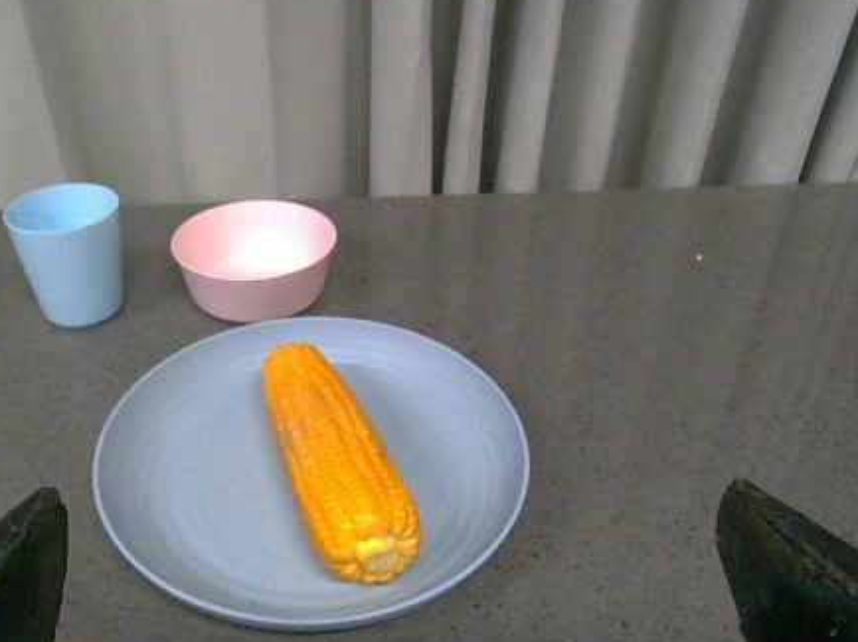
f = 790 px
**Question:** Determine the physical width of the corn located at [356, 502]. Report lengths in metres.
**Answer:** 0.05 metres

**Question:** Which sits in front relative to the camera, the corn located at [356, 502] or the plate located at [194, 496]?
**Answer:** the corn

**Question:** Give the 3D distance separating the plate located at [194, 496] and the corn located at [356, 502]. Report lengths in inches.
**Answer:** 4 inches

